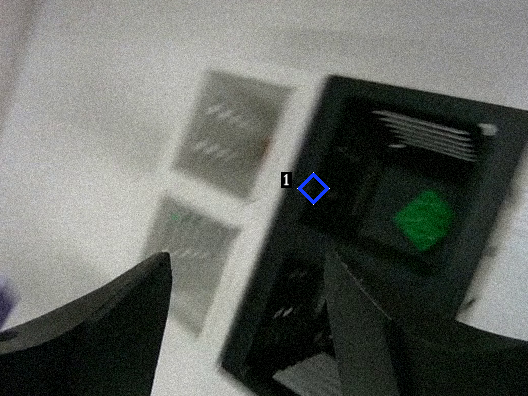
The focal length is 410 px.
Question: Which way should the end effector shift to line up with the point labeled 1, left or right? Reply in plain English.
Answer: Right!

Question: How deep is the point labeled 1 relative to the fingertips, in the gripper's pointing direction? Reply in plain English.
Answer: The point labeled 1 is 7.2 centimeters ahead.

